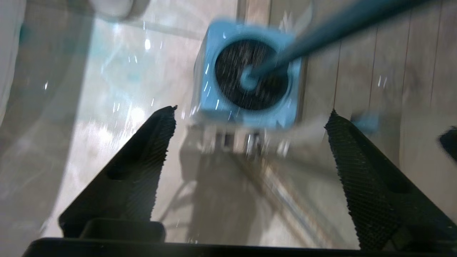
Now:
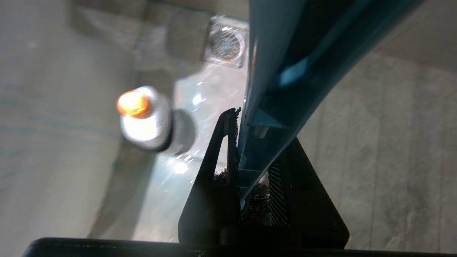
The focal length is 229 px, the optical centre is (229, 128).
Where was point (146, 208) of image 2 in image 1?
[87, 95]
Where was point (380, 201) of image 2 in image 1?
[378, 80]
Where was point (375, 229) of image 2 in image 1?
[373, 111]
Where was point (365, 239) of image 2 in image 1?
[363, 122]
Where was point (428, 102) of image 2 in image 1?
out of view
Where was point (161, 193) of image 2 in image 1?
[108, 75]
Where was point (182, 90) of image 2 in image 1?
out of view
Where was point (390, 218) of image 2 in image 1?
[386, 99]
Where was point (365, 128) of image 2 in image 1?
out of view
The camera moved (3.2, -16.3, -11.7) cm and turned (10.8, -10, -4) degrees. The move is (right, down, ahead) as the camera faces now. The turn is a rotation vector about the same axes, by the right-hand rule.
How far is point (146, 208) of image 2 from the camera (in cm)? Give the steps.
In image 1: (87, 95)
Lens distortion: small
Without the rotation = (87, 95) rotated by (-10.8, 10, 4) degrees = (140, 132)
Shift in y = 132 - 208 = -76 px
Pixels from centre = 132 - 128 = 4 px
Depth = (focal length * move down - pixels from centre * move ahead) / shift = (229 * (-16.3) - 4 * (-11.7)) / (-76) = (-3732.7 - (-46.8)) / (-76) = -3685.9 / (-76) = 48.5 cm
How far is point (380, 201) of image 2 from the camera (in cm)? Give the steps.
In image 1: (378, 80)
Lens distortion: small
Without the rotation = (378, 80) rotated by (-10.8, 10, 4) degrees = (441, 133)
Shift in y = 133 - 201 = -68 px
Pixels from centre = 133 - 128 = 5 px
Depth = (focal length * move down - pixels from centre * move ahead) / shift = (229 * (-16.3) - 5 * (-11.7)) / (-68) = (-3732.7 - (-58.5)) / (-68) = -3674.2 / (-68) = 54.0 cm
